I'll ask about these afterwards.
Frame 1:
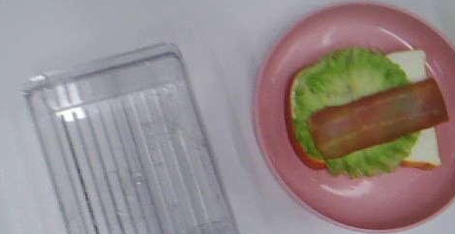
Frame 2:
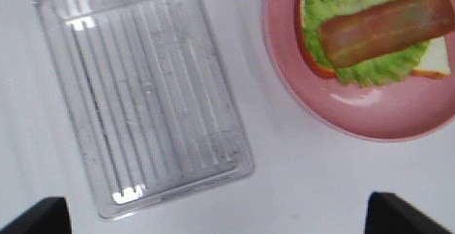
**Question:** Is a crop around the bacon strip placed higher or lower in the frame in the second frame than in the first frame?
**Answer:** Higher.

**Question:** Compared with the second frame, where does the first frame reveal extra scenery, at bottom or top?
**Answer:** Top.

